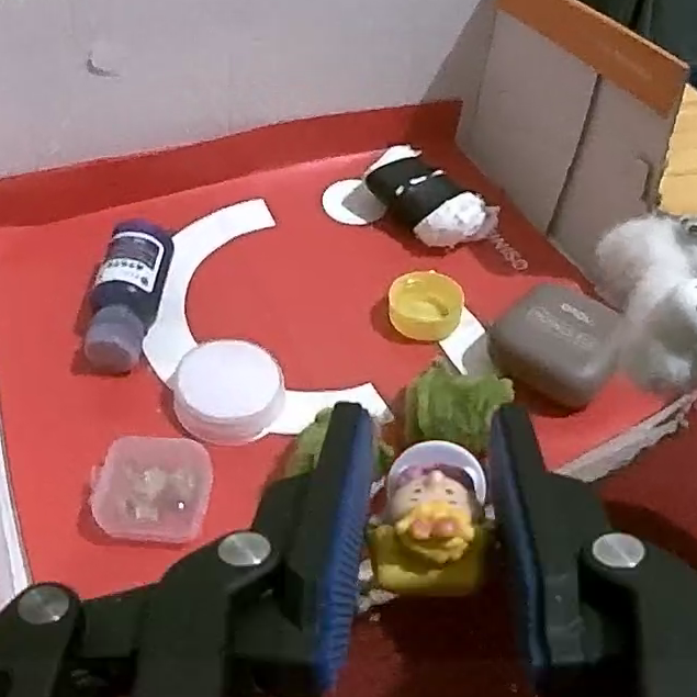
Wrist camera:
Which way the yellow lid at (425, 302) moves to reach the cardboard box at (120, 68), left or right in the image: left.
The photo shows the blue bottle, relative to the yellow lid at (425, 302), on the left.
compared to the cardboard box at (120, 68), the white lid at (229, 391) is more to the right in this shot.
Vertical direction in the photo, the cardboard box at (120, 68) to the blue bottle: down.
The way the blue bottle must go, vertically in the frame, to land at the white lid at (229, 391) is down.
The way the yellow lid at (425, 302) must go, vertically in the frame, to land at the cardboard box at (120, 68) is up.
